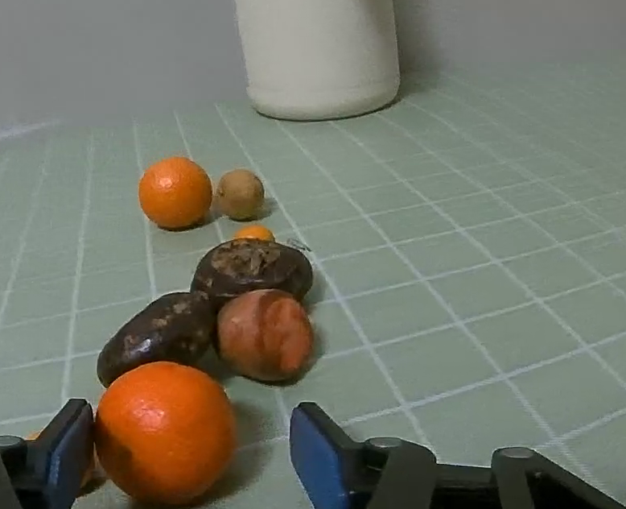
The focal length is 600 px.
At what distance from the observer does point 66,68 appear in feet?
1.704

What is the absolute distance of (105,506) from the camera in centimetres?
15.9

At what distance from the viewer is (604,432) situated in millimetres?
169

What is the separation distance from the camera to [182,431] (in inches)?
5.68

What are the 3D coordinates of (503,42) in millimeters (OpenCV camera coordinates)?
(220, -232, 622)

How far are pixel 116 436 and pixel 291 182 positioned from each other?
9.57 inches

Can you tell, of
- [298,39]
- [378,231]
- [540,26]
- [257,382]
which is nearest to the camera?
[257,382]

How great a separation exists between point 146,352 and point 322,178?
211mm

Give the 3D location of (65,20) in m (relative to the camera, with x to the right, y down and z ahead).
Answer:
(-0.223, -0.222, 0.500)

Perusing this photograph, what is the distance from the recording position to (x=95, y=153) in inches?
18.23

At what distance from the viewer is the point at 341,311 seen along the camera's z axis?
243 millimetres

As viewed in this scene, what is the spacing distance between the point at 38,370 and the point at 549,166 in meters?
0.310

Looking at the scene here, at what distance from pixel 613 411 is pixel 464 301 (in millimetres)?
82

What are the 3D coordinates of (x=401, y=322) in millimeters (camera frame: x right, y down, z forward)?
(35, 26, 233)

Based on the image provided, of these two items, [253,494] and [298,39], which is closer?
[253,494]

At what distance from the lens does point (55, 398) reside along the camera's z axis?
0.668 ft

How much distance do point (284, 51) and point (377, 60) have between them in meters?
0.076

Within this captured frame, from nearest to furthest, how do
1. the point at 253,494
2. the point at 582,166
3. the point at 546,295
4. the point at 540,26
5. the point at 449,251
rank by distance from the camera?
the point at 253,494 → the point at 546,295 → the point at 449,251 → the point at 582,166 → the point at 540,26

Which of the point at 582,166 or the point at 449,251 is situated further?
the point at 582,166

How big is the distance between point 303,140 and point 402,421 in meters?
0.289

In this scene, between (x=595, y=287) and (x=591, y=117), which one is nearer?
(x=595, y=287)

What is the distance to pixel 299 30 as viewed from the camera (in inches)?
17.11

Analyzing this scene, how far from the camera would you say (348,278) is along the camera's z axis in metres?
0.266
